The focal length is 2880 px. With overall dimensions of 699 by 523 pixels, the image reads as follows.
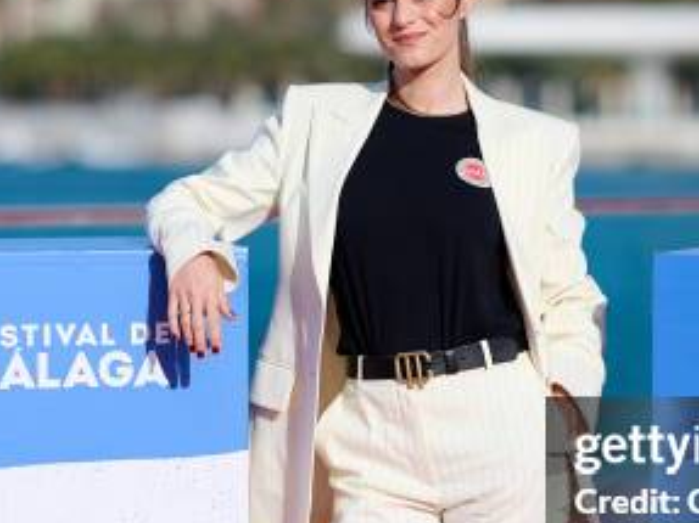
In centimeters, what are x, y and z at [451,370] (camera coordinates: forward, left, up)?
(367, -13, -14)

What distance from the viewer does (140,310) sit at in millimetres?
3864

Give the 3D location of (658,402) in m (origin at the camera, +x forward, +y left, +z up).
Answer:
(3.99, -0.43, -0.20)

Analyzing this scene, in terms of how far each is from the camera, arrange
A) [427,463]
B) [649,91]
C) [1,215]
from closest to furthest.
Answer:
[427,463], [1,215], [649,91]

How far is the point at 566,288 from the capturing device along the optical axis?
3.77m

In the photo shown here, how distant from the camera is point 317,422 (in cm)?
377

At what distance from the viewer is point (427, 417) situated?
3.67 m

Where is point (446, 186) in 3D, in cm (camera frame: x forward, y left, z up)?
(371, -13, 10)

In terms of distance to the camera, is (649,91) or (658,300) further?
(649,91)

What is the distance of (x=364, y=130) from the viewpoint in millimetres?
3728

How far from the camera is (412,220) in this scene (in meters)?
3.67

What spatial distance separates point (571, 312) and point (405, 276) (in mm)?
255

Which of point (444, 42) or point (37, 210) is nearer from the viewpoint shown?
point (444, 42)

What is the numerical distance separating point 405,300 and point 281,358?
0.71 feet

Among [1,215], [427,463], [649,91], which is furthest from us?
[649,91]

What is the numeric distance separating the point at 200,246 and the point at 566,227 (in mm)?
480

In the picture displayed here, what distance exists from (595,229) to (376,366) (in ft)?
7.96

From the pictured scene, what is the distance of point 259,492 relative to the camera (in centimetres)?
391

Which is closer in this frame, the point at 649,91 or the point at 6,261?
the point at 6,261

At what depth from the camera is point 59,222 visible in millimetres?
6055

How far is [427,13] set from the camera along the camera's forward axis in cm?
369

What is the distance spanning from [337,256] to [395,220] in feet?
0.34

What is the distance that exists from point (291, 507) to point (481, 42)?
72613 millimetres
